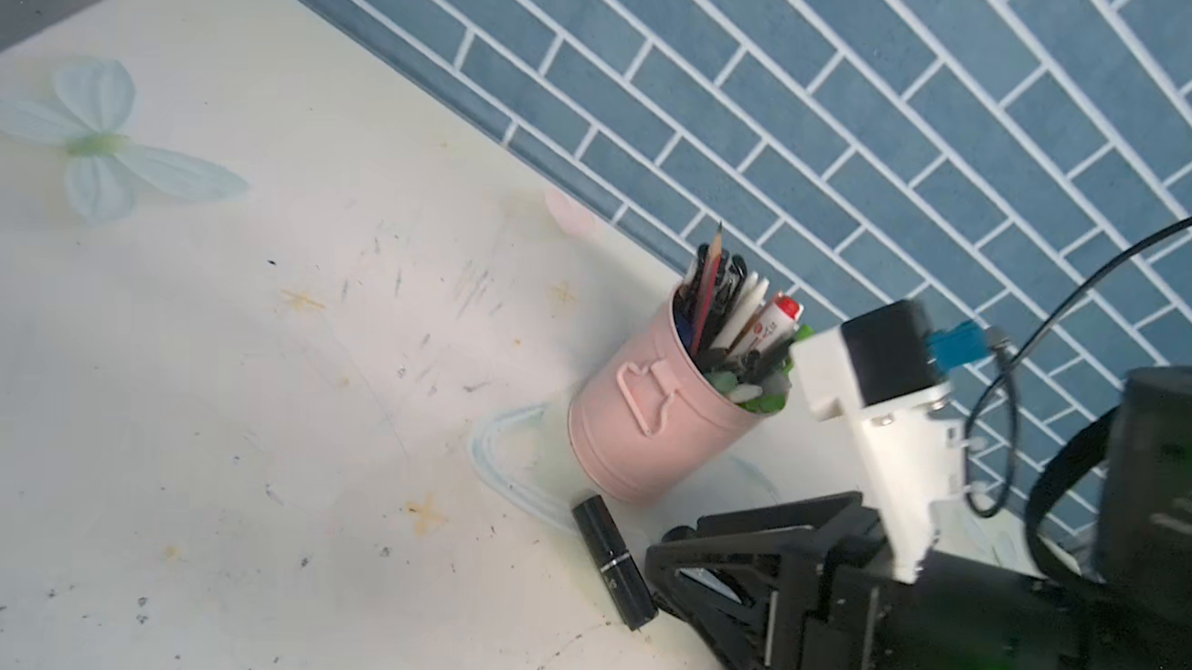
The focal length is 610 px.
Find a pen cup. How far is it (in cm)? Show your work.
Position in the image: (649, 421)
Edges: (608, 360), (694, 470)
Apparent span = sqrt((694 - 608)**2 + (470 - 360)**2) = 140 px
Real span ~ 8.3 cm
Distance = focal length * real span / apparent span = 610 * 8.3 / 140 = 36.2 cm
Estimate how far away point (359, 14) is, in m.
0.514
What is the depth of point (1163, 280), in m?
0.563
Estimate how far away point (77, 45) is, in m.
0.352
